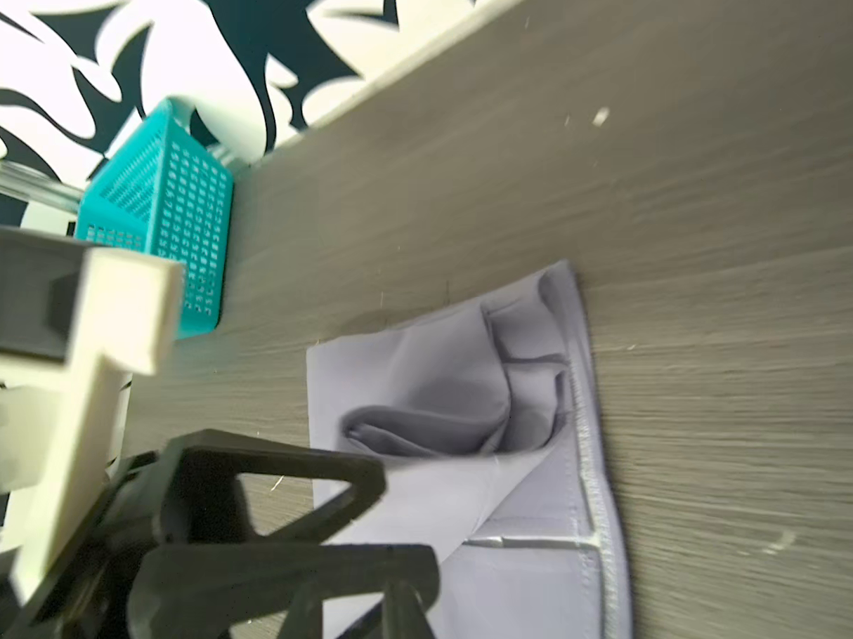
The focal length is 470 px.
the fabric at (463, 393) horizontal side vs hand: Right.
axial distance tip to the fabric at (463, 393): 0.19 m.
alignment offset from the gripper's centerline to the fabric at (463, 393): Right 0.07 m; down 0.08 m.
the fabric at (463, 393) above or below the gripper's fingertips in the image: Above.
